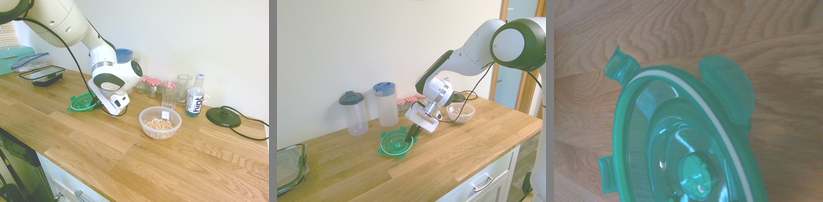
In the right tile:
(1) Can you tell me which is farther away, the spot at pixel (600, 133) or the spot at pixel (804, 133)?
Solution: the spot at pixel (600, 133)
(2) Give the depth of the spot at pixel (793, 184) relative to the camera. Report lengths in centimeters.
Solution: 13.9 centimeters
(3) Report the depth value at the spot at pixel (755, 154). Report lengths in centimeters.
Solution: 15.5 centimeters
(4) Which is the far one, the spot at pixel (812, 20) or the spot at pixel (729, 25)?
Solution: the spot at pixel (729, 25)
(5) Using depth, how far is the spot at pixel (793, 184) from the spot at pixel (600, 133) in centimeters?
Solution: 23.0 centimeters
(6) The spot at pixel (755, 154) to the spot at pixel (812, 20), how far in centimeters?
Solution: 8.1 centimeters
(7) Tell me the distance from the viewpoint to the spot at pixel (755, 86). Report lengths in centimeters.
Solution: 15.4 centimeters
